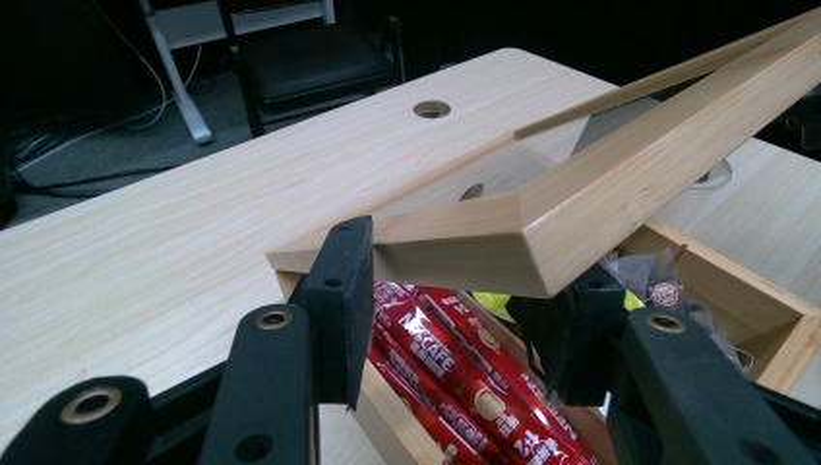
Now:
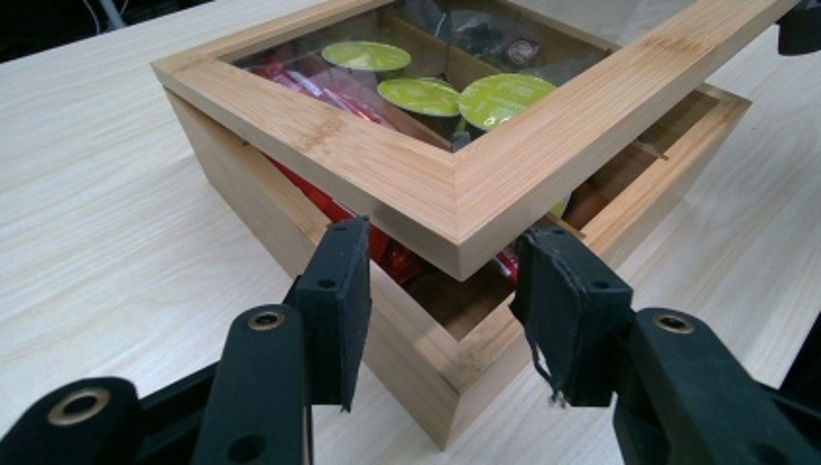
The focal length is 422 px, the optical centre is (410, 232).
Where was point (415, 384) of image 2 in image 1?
out of view
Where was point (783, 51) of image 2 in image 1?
out of view
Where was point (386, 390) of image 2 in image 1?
out of view
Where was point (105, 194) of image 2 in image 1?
[204, 345]
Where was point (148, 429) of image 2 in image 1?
on the gripper
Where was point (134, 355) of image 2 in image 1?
out of view
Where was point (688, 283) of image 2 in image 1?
out of view
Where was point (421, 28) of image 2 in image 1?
hidden
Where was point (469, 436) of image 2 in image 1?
out of view
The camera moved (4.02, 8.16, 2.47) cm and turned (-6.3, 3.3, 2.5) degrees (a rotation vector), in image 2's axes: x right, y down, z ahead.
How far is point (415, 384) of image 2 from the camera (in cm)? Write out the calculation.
Match in image 1: out of view, so can't triangulate
Estimated depth ≈ 15.8 cm
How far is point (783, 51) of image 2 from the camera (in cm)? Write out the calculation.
Match in image 1: out of view, so can't triangulate
Estimated depth ≈ 18.9 cm
